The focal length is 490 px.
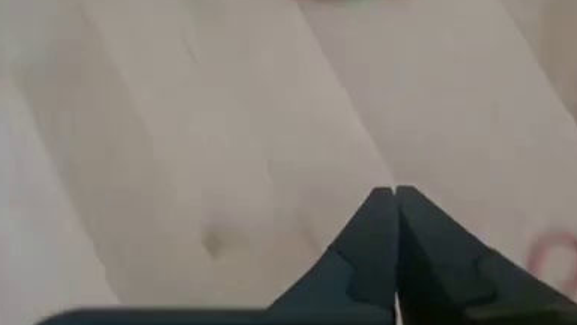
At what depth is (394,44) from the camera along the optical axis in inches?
9.37

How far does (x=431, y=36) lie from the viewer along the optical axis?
0.237 meters

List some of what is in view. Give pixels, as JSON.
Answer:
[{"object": "lone red band", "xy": [559, 264]}]

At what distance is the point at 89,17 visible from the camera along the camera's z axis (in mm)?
254

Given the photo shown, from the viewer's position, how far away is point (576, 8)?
9.09 inches

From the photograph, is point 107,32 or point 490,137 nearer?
point 490,137

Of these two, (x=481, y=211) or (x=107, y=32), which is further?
(x=107, y=32)

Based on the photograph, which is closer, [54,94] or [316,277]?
[316,277]

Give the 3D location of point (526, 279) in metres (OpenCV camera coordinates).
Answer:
(0.033, 0.016, 0.064)

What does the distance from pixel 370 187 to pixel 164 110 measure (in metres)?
0.107

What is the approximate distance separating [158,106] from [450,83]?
5.67 inches

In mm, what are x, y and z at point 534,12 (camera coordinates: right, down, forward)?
(126, -76, 233)

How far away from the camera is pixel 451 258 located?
7.1 centimetres

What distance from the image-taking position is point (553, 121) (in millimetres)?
226

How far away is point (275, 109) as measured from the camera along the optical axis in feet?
0.788

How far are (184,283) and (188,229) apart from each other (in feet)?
0.081

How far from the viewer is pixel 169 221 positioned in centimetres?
23.9
